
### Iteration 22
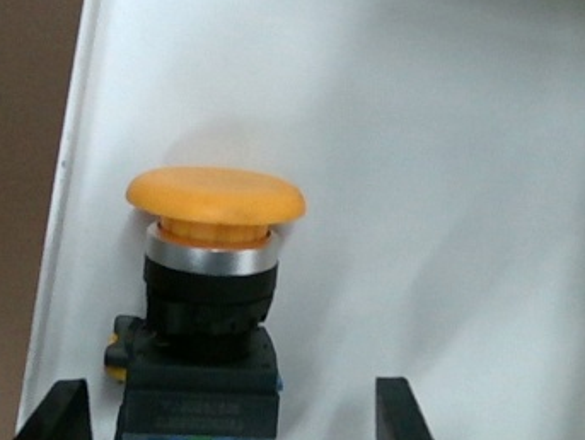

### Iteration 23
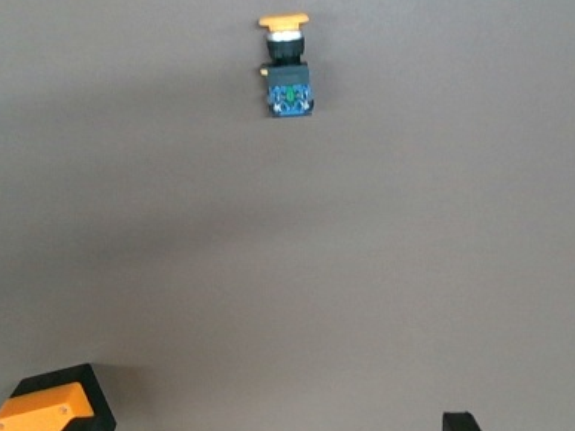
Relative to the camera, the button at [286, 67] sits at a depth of 45 cm.
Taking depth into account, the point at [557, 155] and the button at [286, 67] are 26 cm apart.
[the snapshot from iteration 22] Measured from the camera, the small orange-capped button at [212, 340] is 14 cm away.
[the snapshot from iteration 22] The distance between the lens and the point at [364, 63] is 16 cm.
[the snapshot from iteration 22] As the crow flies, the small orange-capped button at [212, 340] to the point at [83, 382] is 4 cm.
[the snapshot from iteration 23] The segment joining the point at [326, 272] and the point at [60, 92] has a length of 28 cm.
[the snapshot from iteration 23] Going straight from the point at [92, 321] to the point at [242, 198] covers 19 cm.
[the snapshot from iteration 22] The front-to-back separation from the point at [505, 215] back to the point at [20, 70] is 18 cm.
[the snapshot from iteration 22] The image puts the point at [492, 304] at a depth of 18 cm.
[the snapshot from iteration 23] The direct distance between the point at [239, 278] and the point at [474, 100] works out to 26 cm.
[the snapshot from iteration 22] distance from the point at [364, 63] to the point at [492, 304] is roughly 7 cm
